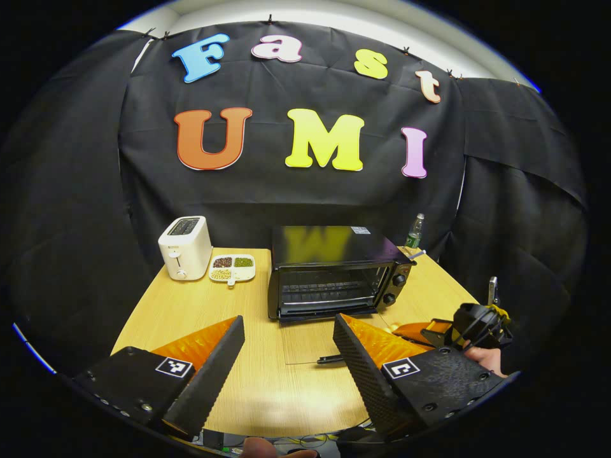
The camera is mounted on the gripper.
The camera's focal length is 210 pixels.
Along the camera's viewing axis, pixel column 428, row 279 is 661 mm out.
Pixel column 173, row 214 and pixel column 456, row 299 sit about 1190 mm from each other.
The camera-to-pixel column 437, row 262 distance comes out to 1144 mm.
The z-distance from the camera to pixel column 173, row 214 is 741 mm.
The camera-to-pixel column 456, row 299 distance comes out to 542 mm.
